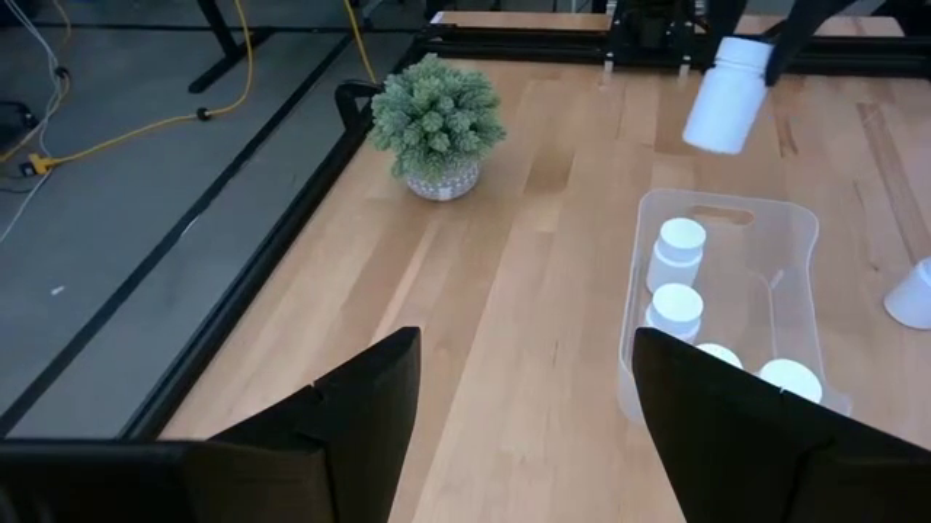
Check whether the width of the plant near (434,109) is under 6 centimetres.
No
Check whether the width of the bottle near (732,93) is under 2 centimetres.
No
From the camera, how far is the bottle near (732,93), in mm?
Estimated at 324 millimetres.
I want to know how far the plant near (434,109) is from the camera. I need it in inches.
The camera is 19.2 inches from the plant near (434,109).
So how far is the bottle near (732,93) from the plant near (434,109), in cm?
I'd say 27.6 centimetres.
